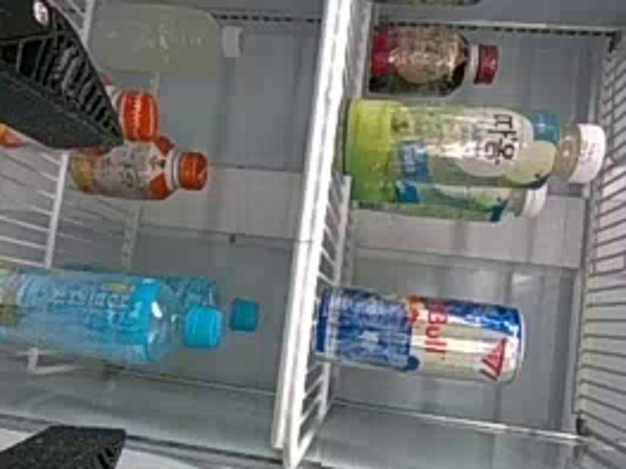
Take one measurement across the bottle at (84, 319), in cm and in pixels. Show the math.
Real size ≈ 5.8 cm
Endpoints: (80, 352), (90, 274)
Size in the image = √((90 − 80)² + (352 − 274)²) = 79 px
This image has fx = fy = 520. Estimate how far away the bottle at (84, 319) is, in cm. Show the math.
Distance from the camera = focal length × real size ÷ size in the image = 520 × 5.8 ÷ 79 = 38.2 cm
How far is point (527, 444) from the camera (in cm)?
52.1
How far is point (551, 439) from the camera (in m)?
0.56
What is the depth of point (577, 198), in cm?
59.8
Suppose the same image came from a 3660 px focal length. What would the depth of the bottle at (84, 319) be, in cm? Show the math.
Distance from the camera = focal length × real size ÷ size in the image = 3660 × 5.8 ÷ 79 = 268.7 cm
